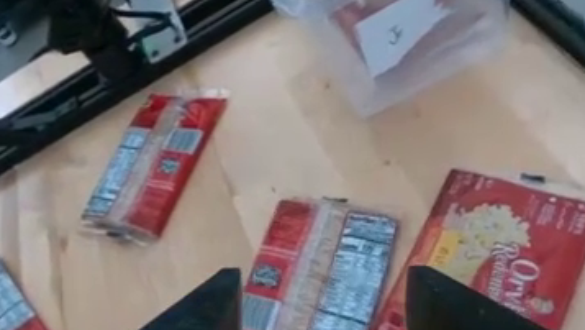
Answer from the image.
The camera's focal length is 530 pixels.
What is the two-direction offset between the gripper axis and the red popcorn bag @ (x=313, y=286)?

2.1 centimeters right, then 14.3 centimeters down

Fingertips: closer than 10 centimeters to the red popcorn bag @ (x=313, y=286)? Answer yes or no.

no

